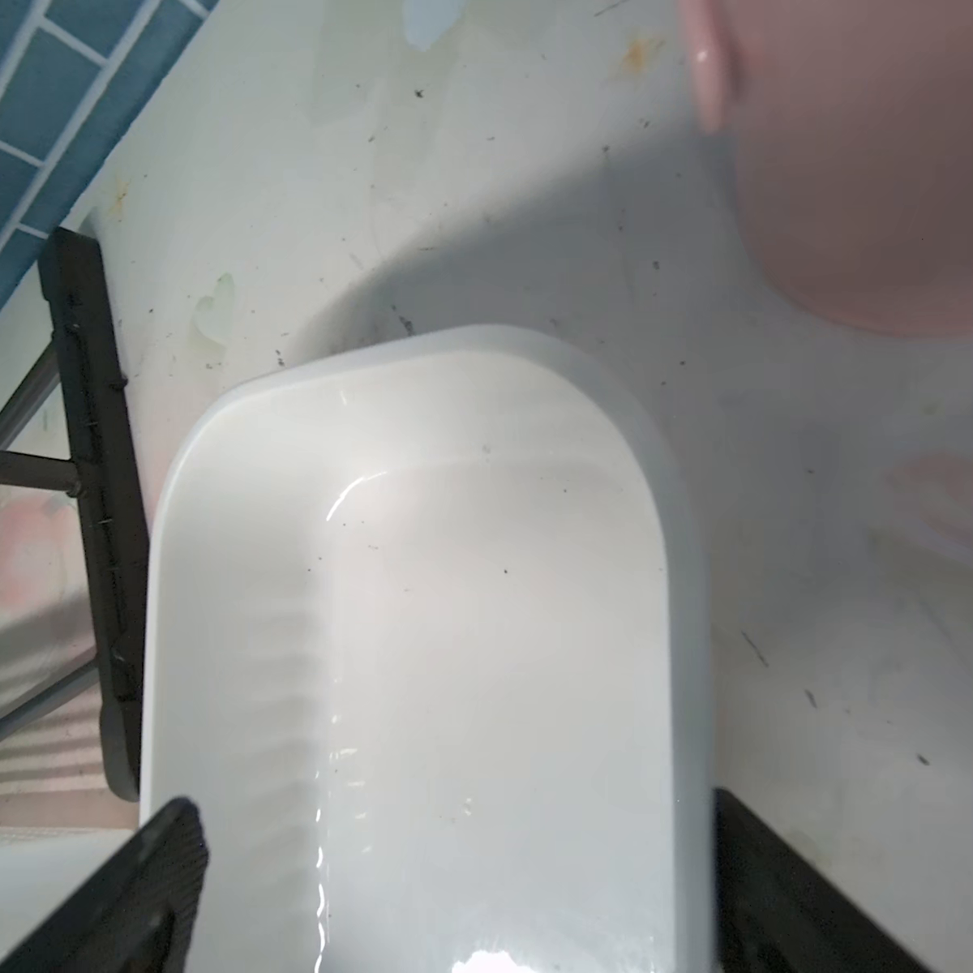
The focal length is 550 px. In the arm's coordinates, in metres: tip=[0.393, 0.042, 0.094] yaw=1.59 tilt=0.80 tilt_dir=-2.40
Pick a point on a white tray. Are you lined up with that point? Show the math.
White tray: pixel (429, 687)
Where the gripper would land if it went straight down: (581, 722)
Offset right in the picture ≈ -0.052 m
Offset up in the picture ≈ 0.003 m
Picture right, in the arm's axes = (cos(yaw), sin(yaw)) = (cos(1.59), sin(1.59)) = (-0.019, 1.000)
Picture up, in the arm's axes = (-sin(yaw), cos(yaw)) = (-1.000, -0.019)
Move = offset right × picture right + offset up × picture up = -0.052 × (-0.019, 1.000) + 0.003 × (-1.000, -0.019) = (-0.002, -0.052) m
Target = tip + move = (0.393, 0.042) + (-0.002, -0.052) = (0.391, -0.010) m
Length of the move = √((-0.002)² + (-0.052)²) = 0.052 m
Lined up (within 0.02 m)? 0.052 ≥ 0.02, so no
